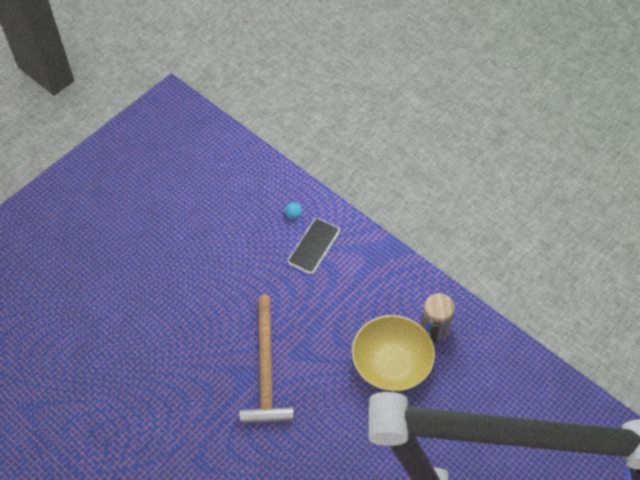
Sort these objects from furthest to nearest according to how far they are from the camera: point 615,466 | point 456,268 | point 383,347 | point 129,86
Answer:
1. point 129,86
2. point 456,268
3. point 383,347
4. point 615,466

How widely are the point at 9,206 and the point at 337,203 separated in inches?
30.88

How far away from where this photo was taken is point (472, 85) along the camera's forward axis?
11.592 ft

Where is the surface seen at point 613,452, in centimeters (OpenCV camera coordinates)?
(47.6, 34.5, 151.5)

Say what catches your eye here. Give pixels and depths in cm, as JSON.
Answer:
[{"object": "hammer", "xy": [265, 374], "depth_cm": 197.8}, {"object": "phone", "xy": [313, 246], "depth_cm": 216.6}]

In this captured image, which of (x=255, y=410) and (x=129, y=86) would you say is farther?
(x=129, y=86)

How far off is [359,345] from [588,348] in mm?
1225

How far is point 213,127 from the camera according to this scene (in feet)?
7.74

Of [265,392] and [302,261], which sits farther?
[302,261]

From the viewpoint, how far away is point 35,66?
11.191 ft

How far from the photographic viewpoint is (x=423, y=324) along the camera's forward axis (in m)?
2.01

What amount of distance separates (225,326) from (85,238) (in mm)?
409

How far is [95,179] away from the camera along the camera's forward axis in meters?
2.27

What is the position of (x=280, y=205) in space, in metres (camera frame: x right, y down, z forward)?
(-0.095, -0.083, 2.235)

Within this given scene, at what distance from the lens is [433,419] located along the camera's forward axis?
56.98 inches

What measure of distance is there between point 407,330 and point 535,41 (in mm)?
1998

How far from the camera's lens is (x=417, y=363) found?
201.0 cm

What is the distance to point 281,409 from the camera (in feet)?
6.36
